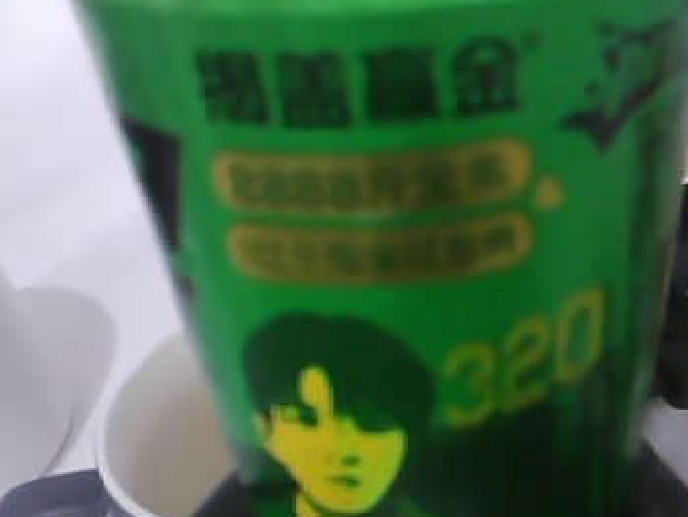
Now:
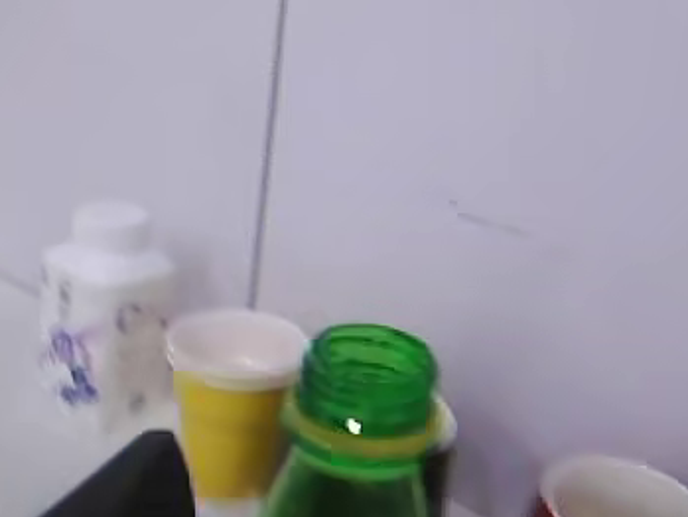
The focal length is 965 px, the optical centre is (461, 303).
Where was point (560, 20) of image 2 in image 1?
out of view
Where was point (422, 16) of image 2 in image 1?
out of view
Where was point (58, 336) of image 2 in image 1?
hidden
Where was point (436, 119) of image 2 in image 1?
out of view
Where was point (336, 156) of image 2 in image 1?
out of view
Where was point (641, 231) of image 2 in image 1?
out of view
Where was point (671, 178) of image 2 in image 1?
out of view
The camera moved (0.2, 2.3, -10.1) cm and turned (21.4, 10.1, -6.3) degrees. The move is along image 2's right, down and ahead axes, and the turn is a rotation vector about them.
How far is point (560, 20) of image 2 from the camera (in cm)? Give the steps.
Same point in image 1: out of view, so can't triangulate
Depth by eye ≈ 47.4 cm
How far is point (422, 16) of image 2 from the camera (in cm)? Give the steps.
Same point in image 1: out of view, so can't triangulate
Depth by eye ≈ 51.3 cm
